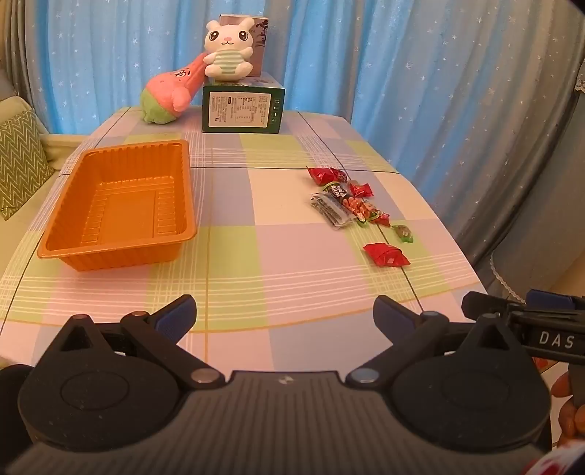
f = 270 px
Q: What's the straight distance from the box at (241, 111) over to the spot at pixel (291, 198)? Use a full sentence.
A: Measured point to point, the box at (241, 111) and the spot at pixel (291, 198) are 303 millimetres apart.
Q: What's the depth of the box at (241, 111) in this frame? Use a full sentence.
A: The image puts the box at (241, 111) at a depth of 636 millimetres.
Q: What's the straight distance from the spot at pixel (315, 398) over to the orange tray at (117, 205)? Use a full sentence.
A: From the spot at pixel (315, 398) to the orange tray at (117, 205) it is 469 millimetres.
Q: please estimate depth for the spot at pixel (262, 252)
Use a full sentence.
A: From the lens, the spot at pixel (262, 252) is about 388 millimetres away.
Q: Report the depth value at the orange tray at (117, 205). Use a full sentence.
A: The estimated depth of the orange tray at (117, 205) from the camera is 406 millimetres.
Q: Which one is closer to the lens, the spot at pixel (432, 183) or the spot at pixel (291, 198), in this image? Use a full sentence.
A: Between the spot at pixel (432, 183) and the spot at pixel (291, 198), the one more in the foreground is the spot at pixel (291, 198).
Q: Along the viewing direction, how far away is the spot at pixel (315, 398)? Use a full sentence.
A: Measured from the camera, the spot at pixel (315, 398) is 52 millimetres away.
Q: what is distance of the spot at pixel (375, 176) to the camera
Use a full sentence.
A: The depth at the spot at pixel (375, 176) is 613 millimetres.
